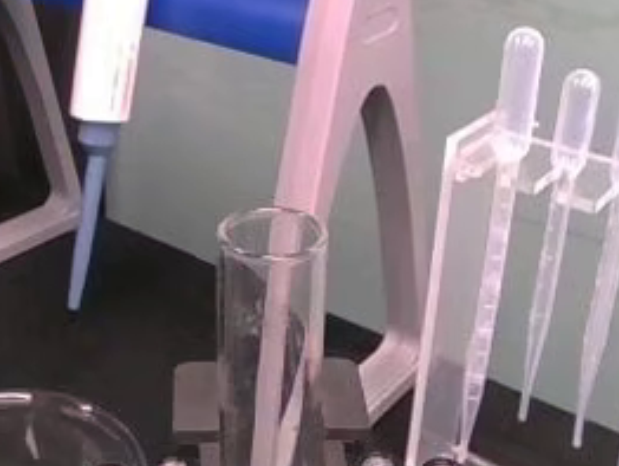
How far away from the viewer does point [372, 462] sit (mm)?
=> 149
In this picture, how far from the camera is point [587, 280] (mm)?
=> 816
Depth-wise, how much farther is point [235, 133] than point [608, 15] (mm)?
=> 250
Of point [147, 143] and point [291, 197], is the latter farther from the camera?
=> no
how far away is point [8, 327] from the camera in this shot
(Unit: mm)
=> 565
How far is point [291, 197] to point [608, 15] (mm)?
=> 435
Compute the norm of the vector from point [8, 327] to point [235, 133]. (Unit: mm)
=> 453
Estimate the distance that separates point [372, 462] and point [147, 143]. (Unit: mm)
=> 931
